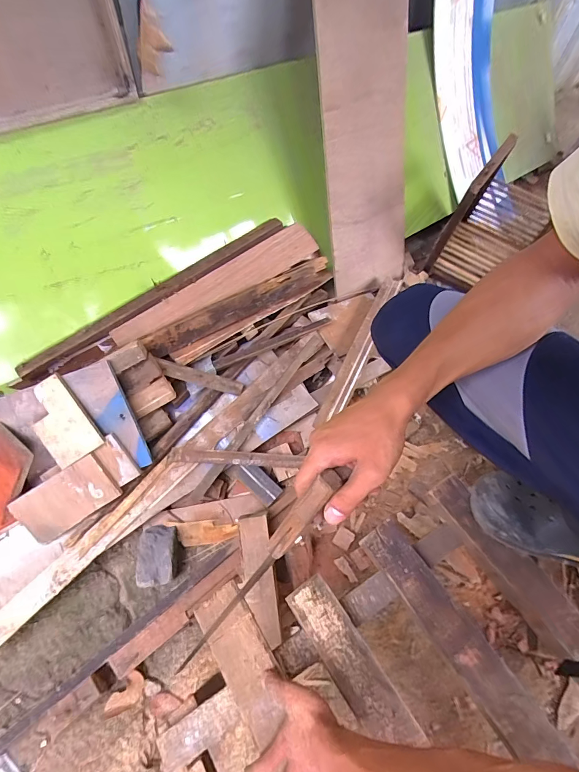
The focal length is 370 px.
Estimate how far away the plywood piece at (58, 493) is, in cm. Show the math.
Endpoints: (25, 527), (105, 472)
Actual span: about 20.2 cm
Span in pixels = sqrt((105 - 25)^2 + (527 - 472)^2) = 97 px
Depth = focal length * actual span / span in pixels = 370 * 20.2 / 97 = 77.1 cm
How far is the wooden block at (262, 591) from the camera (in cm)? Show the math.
Endpoints: (252, 515), (270, 649)
Actual span: about 27.8 cm
Span in pixels = sqrt((270 - 252)^2 + (649 - 515)^2) = 135 px
Depth = focal length * actual span / span in pixels = 370 * 27.8 / 135 = 76.2 cm
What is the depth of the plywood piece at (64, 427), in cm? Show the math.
Endpoints: (35, 386), (85, 457)
Actual span: about 18.0 cm
Span in pixels = sqrt((85 - 35)^2 + (457 - 386)^2) = 87 px
Depth = focal length * actual span / span in pixels = 370 * 18.0 / 87 = 76.6 cm
